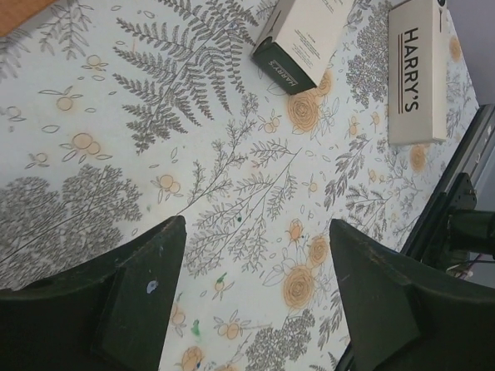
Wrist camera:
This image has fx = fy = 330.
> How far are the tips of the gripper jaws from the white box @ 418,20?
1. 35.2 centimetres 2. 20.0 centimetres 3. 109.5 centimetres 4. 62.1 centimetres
1.
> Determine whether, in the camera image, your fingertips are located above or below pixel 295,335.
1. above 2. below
1.
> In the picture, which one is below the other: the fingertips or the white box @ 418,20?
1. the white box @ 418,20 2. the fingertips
2.
